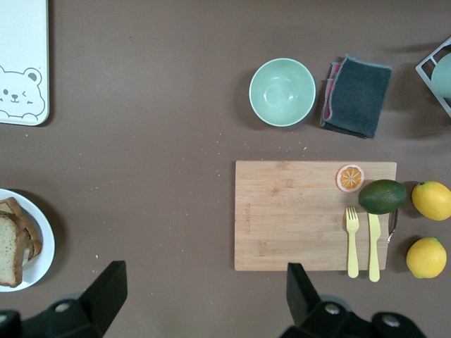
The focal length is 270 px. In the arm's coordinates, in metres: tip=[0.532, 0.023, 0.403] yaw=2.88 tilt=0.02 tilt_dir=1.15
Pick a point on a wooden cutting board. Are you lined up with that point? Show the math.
Wooden cutting board: pixel (290, 203)
Where the gripper would land: (220, 172)
Offset right in the picture ≈ 0.143 m
Offset up in the picture ≈ -0.064 m
Picture right, in the arm's axes = (cos(yaw), sin(yaw)) = (cos(2.88), sin(2.88)) = (-0.966, 0.259)
Picture up, in the arm's axes = (-sin(yaw), cos(yaw)) = (-0.259, -0.966)
Move = offset right · picture right + offset up · picture up = 0.143 · (-0.966, 0.259) + (-0.064) · (-0.259, -0.966) = (-0.122, 0.099) m
Goal = tip + move = (0.532, 0.023) + (-0.122, 0.099) = (0.410, 0.122) m
Distance to move = √((-0.122)² + 0.099²) = 0.157 m
Lined up (within 0.02 m)? 0.157 ≥ 0.02, so no
